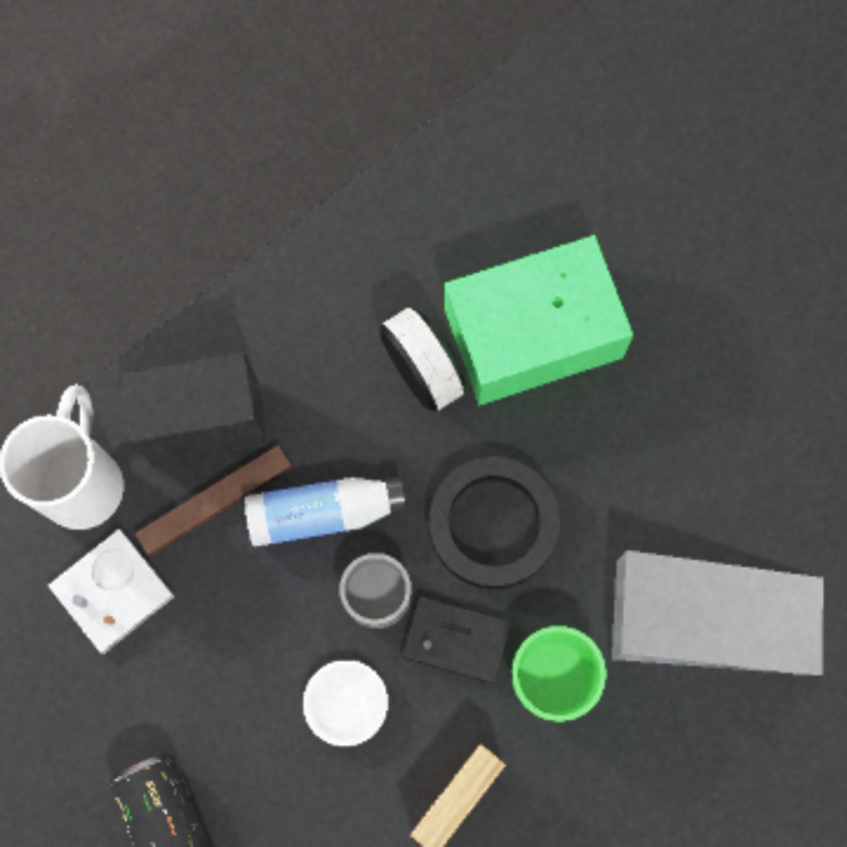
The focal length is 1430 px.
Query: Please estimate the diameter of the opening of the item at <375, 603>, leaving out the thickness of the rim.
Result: 49 millimeters
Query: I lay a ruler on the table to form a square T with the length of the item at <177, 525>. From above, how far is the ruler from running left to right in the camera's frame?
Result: 60 degrees
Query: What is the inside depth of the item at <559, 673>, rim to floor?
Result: 51 millimeters
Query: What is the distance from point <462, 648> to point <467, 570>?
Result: 63 millimeters
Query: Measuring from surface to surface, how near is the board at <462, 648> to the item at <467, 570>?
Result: 21 millimeters
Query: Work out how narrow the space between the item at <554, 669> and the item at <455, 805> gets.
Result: 45 millimeters
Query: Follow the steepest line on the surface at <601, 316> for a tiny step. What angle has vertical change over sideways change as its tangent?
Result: 1 degree
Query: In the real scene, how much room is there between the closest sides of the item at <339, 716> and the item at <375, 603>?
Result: 30 millimeters
